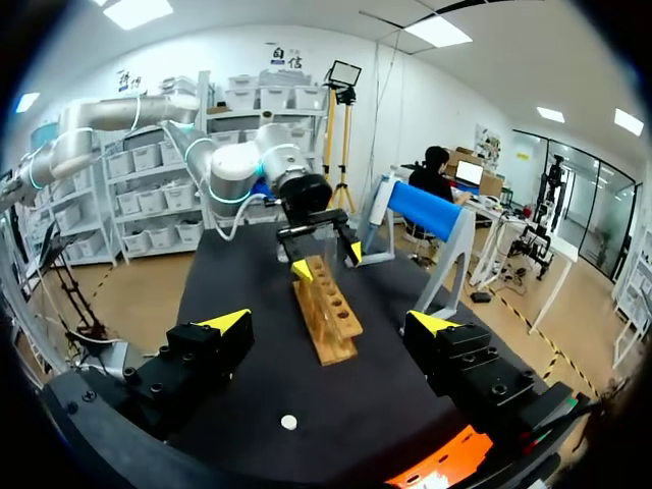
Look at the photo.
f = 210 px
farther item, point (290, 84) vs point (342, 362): point (290, 84)
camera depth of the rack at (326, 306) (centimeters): 37
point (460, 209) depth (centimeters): 32
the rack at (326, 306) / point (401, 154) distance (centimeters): 299
